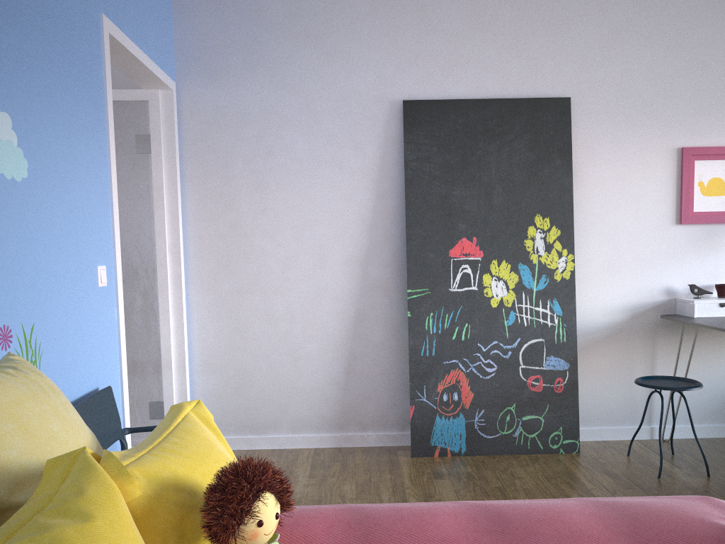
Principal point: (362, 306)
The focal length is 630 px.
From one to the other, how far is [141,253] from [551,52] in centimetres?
259

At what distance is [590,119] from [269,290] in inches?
82.8

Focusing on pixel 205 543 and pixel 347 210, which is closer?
pixel 205 543

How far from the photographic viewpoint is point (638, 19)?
3.57 metres

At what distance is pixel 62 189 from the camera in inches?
84.1

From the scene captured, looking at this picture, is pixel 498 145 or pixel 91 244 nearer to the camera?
pixel 91 244

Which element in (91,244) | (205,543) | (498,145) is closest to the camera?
(205,543)

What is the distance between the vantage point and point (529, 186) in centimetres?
356

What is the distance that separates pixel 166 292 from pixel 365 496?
159 centimetres

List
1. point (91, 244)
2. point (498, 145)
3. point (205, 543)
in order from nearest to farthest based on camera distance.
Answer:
point (205, 543) → point (91, 244) → point (498, 145)

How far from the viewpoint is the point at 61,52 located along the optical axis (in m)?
2.15

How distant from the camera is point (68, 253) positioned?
7.11 feet

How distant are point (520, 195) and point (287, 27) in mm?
1624

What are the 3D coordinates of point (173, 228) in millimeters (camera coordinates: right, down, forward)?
(-1065, -440, 3538)

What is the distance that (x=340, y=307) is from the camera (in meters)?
3.68

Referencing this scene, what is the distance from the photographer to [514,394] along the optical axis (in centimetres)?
354

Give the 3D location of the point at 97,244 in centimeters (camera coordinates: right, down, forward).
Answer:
(-102, -24, 242)

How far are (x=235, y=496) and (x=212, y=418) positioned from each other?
1.74 ft

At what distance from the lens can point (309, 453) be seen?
364 centimetres

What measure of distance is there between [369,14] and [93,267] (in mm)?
2180

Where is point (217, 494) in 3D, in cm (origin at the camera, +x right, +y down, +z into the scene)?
(-26, 33, 112)

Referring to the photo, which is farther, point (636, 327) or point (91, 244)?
point (636, 327)

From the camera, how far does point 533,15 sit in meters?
3.56
